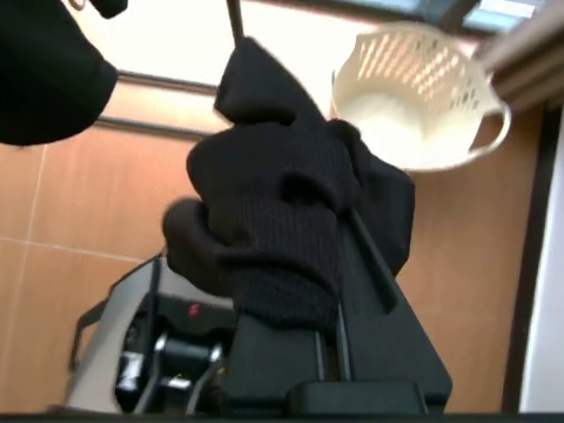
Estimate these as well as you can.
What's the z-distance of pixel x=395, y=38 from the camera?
1.012 metres
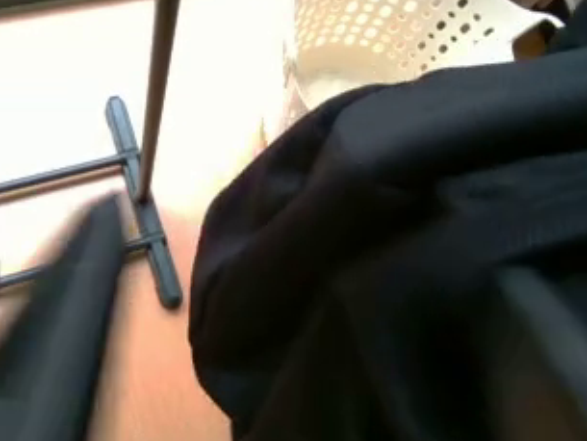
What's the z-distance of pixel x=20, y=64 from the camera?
1.154 metres
